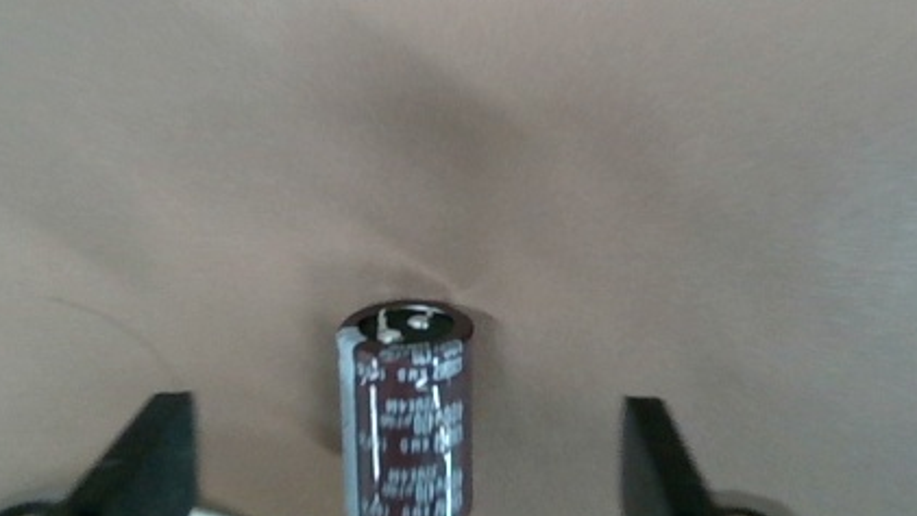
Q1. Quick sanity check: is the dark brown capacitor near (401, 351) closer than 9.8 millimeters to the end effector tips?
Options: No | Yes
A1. No

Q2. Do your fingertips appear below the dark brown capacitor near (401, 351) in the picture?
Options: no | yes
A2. yes

